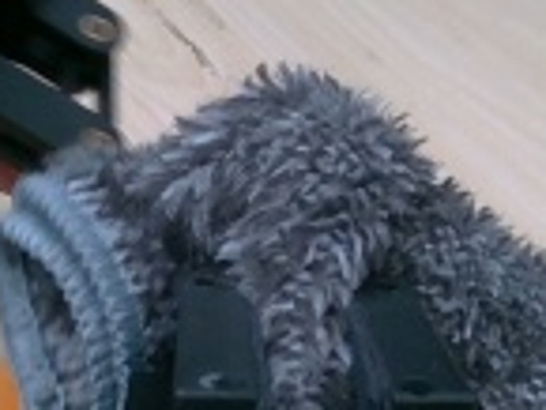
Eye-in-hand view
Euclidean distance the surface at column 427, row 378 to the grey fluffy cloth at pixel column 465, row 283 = 3.2 centimetres
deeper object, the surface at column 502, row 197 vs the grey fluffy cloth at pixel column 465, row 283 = the surface at column 502, row 197
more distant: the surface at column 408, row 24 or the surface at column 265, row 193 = the surface at column 408, row 24
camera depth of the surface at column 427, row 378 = 7.4 centimetres
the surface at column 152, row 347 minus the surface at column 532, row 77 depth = -33.4 centimetres
